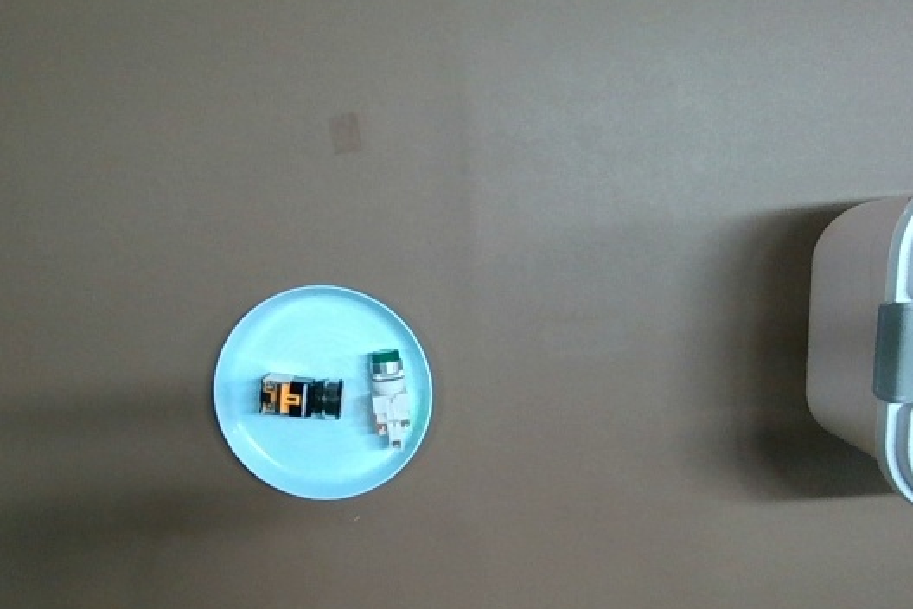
> Moving the orange switch the greatest distance sideways to touch a side border, which border, right or left, would it touch?
right
> If someone accidentally deleted half the image and the orange switch vanished, which half went, left or right?
left
